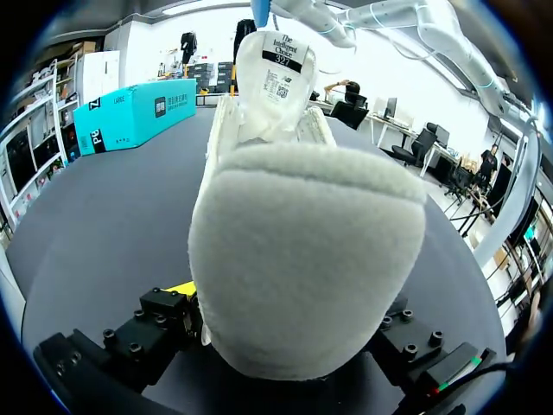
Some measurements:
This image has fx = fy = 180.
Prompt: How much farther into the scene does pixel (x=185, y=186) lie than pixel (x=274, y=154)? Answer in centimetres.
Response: 17.7 cm

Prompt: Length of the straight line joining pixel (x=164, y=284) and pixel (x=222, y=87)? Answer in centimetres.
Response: 285.7 cm

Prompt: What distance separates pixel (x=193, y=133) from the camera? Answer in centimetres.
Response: 40.2 cm

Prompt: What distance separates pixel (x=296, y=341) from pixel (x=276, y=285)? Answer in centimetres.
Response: 2.4 cm

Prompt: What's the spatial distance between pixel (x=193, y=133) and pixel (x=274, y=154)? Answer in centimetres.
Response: 45.3 cm

